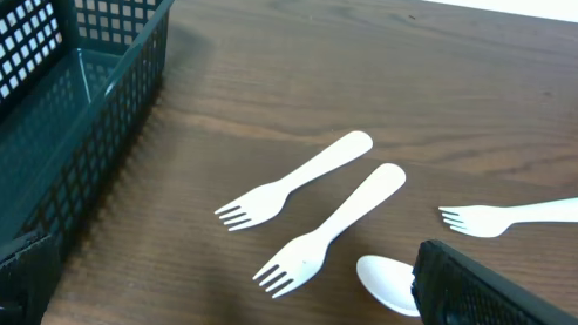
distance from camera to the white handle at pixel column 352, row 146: 328 millimeters.
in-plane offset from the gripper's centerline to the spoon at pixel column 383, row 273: Right 97 millimeters, then down 118 millimeters.
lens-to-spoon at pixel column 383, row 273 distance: 246 millimeters.
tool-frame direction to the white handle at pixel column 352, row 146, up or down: Down.
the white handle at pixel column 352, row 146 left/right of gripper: Right.
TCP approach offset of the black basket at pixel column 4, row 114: 210 millimeters.
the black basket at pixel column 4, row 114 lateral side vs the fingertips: Left.
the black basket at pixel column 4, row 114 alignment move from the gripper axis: Left 188 millimeters, then down 48 millimeters.
